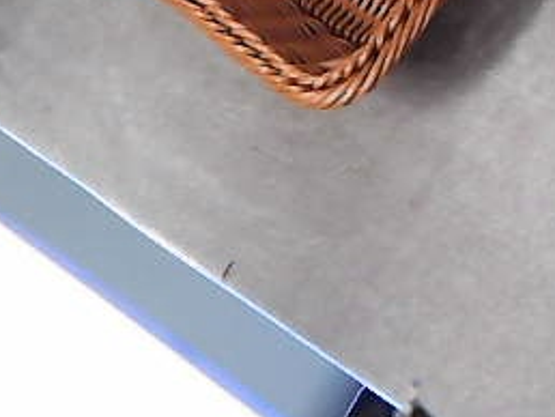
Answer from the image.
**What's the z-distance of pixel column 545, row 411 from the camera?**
37.3 centimeters

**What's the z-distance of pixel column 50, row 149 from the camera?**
53.8 centimeters

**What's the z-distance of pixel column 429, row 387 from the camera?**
40.1 centimeters

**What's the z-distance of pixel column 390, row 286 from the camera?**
42.0 centimeters

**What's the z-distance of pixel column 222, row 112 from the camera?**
48.5 centimeters

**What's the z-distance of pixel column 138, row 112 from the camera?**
51.3 centimeters

